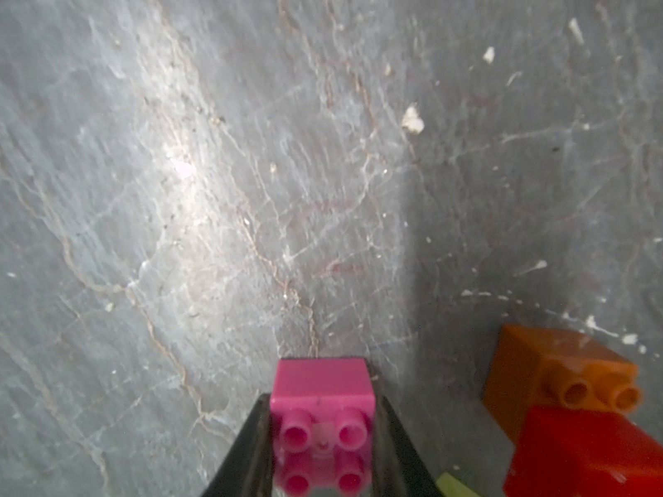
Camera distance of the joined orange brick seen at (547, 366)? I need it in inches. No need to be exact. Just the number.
3
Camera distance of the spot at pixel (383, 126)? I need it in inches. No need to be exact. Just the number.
3
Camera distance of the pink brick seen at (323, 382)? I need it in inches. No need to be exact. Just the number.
3
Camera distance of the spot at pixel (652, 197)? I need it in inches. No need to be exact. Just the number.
4
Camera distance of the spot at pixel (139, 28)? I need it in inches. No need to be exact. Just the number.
3
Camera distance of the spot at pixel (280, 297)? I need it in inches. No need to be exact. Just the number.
4
